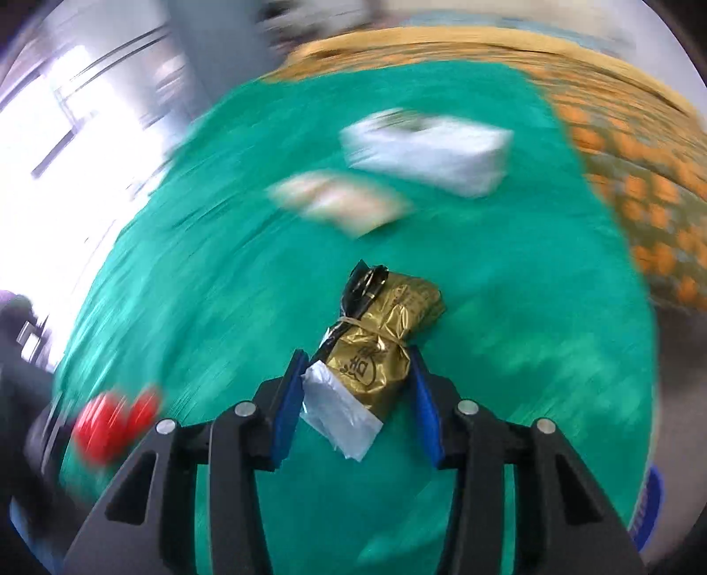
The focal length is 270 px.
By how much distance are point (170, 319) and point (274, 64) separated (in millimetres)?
1902

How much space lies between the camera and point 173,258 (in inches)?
9.01

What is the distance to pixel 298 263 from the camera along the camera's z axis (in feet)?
0.588

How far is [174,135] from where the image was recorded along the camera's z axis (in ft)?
6.197

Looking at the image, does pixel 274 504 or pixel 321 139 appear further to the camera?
pixel 321 139

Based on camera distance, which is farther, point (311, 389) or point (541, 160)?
point (541, 160)

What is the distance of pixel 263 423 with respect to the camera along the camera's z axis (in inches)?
2.83

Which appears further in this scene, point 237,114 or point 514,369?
point 237,114

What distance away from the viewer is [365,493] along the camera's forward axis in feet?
0.318

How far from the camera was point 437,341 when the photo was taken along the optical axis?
12.9 cm

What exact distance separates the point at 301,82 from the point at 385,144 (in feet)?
1.484

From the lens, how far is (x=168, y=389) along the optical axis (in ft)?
0.492

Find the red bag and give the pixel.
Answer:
(112, 419)

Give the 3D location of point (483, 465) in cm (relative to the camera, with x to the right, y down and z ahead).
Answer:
(3.2, 4.3, 5.2)

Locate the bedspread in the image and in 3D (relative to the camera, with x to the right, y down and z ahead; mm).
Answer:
[507,309], at (81, 9, 126)

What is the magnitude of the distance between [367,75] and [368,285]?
18.85 inches

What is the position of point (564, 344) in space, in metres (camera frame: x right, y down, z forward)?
(0.108, 0.027, 0.106)

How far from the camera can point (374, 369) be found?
0.103 meters

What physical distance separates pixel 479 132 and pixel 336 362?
0.178 m
